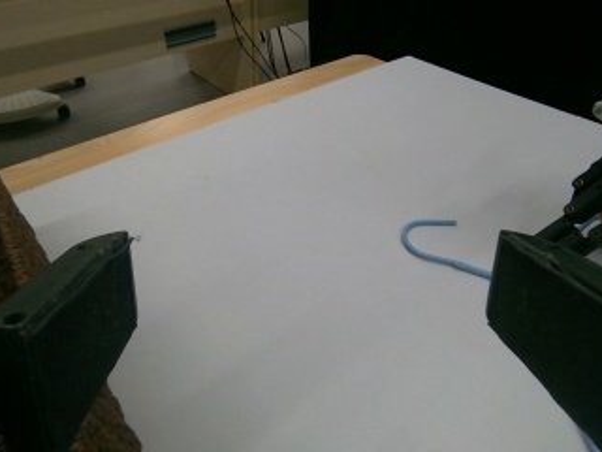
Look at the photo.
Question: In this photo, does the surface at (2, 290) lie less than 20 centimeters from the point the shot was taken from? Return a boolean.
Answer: false

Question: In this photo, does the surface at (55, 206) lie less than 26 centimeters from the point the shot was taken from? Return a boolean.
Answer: false

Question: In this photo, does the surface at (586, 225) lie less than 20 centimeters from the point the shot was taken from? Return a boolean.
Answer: false

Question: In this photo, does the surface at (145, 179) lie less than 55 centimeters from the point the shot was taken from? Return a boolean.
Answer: true

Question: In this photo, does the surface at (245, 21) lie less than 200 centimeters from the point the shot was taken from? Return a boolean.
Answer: true

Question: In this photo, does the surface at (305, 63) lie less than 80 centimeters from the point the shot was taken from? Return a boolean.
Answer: false

